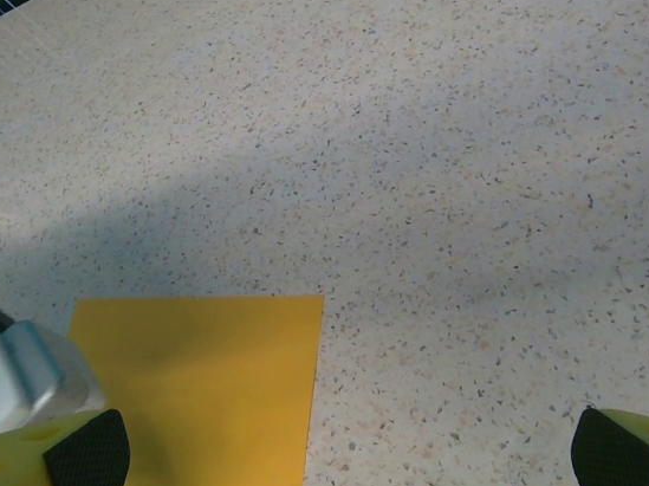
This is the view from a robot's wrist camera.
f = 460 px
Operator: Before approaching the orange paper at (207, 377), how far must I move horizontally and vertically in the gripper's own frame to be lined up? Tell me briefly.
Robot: Move 0.081 m left and 0.109 m down.
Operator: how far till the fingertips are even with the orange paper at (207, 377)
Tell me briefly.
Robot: About 0.144 m, forward only.
